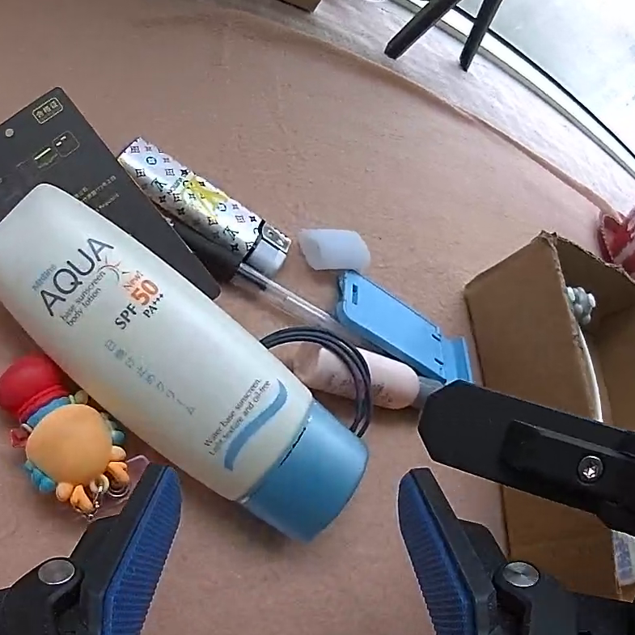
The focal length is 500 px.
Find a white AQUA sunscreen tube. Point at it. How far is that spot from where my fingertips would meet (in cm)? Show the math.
Where the fingertips would meet: at (289, 473), depth ≈ 13.1 cm
White AQUA sunscreen tube: at (146, 344), depth ≈ 13.9 cm
Ahead = object depth - fingertip depth = 13.9 - 13.1 = 0.8 cm
Right of the fingertips ≈ -4.1 cm
Down from the fingertips ≈ -3.5 cm
Straight-line distance = √(ahead² + right² + down²) = √(0.8² + (-4.1)² + (-3.5)²) = 5.4 cm
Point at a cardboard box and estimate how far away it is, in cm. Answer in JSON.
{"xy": [523, 326], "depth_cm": 23.4}
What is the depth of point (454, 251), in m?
0.291
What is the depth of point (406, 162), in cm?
30.2
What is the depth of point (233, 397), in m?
0.145
